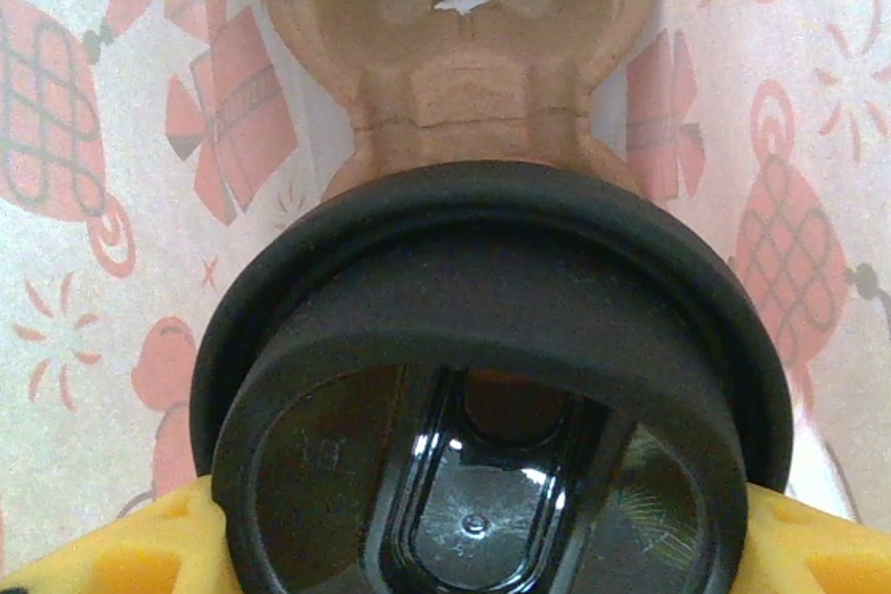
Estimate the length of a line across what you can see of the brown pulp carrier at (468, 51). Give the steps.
Actual span ≈ 9.3 cm
Opposite edges: (294, 51), (628, 51)
Span in the image = 628 − 294 = 334 px
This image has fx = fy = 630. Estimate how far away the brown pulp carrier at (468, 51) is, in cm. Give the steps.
Distance from the camera = focal length × actual span ÷ span in the image = 630 × 9.3 ÷ 334 = 17.5 cm
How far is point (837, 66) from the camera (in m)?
0.090
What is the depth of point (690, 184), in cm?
16.1
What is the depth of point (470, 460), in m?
0.077
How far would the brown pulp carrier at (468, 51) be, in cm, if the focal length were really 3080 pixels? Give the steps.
Distance from the camera = focal length × actual span ÷ span in the image = 3080 × 9.3 ÷ 334 = 85.8 cm
